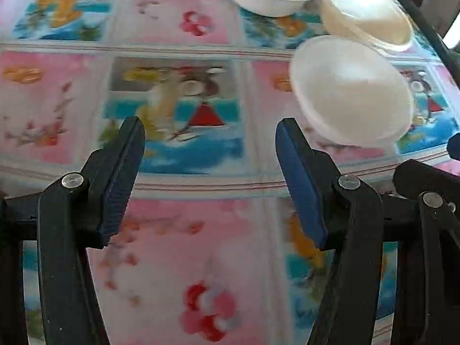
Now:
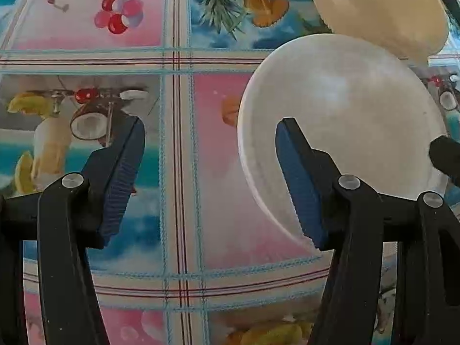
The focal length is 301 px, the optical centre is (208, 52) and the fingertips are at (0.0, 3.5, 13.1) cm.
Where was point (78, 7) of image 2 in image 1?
[165, 18]
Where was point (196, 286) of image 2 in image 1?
[271, 180]
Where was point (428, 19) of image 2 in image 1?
[401, 33]
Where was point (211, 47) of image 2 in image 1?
[261, 46]
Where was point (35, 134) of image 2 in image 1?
[149, 93]
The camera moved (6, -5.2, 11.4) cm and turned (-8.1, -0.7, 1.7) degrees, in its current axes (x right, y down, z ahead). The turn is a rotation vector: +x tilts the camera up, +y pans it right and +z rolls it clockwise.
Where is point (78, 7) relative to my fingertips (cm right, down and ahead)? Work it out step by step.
In image 1: (165, 18)
Lens distortion: too large to triangulate
Depth ≈ 23.5 cm
Right of the camera ≈ -11.0 cm
Down from the camera ≈ -3.8 cm
From the fingertips = (right, down, depth) - fingertips = (-11.0, -3.8, 23.5) - (0.0, 3.5, 13.1) = (-11.0, -7.3, 10.4) cm
Is that point where the fingertips would close? no
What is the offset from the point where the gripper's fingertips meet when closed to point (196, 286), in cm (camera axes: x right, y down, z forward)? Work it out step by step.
In image 1: (271, 180)
Lens distortion: too large to triangulate
Depth ≈ 12.1 cm
Right of the camera ≈ -0.6 cm
Down from the camera ≈ 12.1 cm
From the fingertips = (right, down, depth) - fingertips = (-0.6, 12.1, 12.1) - (0.0, 3.5, 13.1) = (-0.6, 8.6, -1.0) cm
Is that point where the fingertips would close? no
